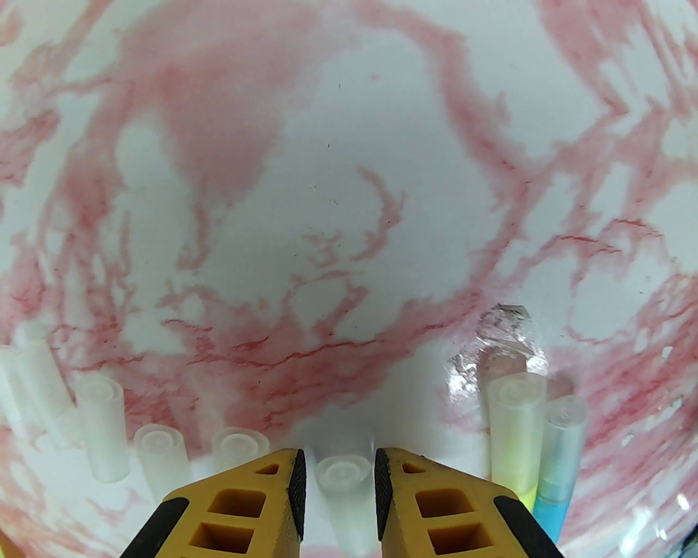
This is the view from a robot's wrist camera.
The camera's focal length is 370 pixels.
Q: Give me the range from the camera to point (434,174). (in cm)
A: 7.3
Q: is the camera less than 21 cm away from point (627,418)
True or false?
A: true
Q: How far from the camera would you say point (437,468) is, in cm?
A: 7.5
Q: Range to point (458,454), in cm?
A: 9.4
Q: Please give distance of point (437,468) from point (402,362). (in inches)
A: 1.1
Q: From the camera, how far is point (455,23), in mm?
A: 63
